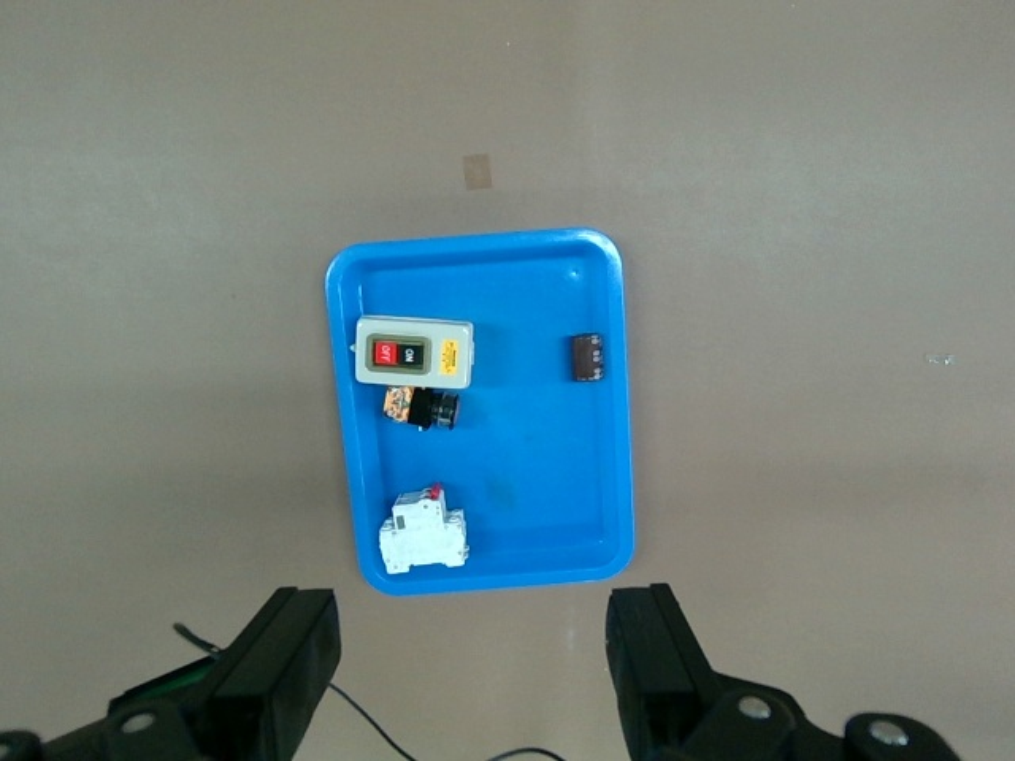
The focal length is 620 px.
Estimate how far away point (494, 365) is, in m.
0.584
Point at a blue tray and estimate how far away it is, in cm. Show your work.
Pixel: (533, 460)
Opposite edges: (470, 237), (497, 586)
Span in pixels = sqrt((497 - 470)^2 + (586 - 237)^2) = 350 px
True span: about 32.8 cm
Depth = focal length * true span / span in pixels = 620 * 32.8 / 350 = 58.1 cm
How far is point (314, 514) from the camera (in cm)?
60.7
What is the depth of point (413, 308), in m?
0.574
